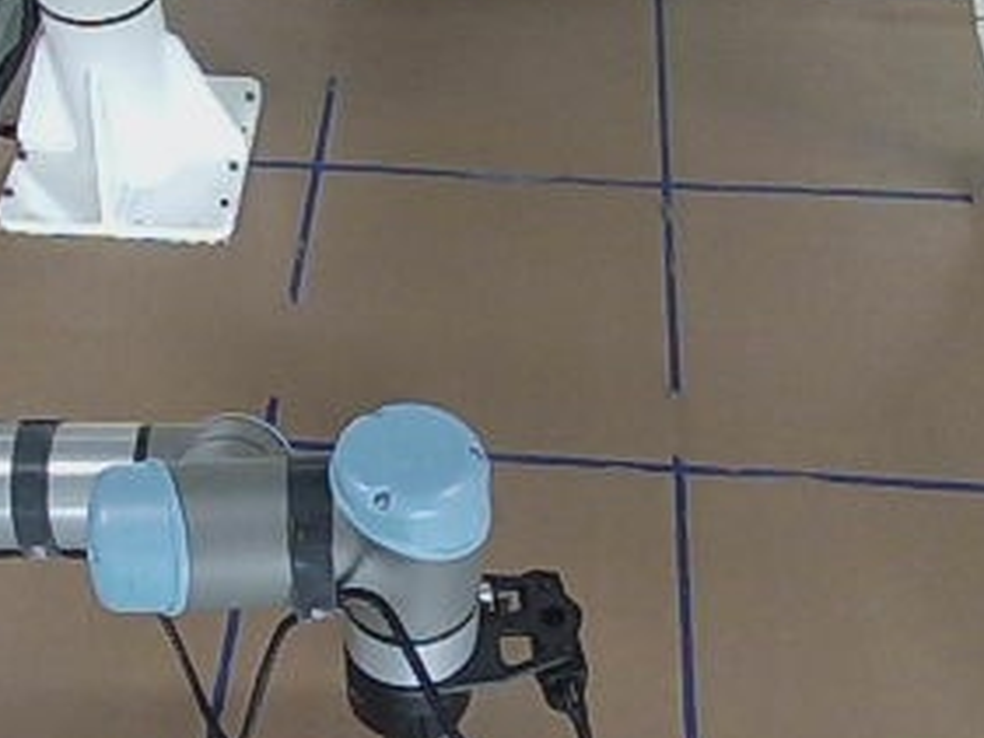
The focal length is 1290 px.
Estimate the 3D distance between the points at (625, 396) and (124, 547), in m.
0.772
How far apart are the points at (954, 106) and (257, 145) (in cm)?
83.1
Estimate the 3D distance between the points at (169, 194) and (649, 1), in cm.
68.8
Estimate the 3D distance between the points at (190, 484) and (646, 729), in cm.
58.7
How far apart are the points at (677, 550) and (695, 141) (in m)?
0.571
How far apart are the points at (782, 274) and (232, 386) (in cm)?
59.8
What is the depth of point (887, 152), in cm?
150.1
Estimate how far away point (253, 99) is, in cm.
153.8
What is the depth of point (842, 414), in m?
1.281
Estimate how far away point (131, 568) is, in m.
0.610
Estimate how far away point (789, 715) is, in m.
1.091
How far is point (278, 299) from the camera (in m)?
1.360
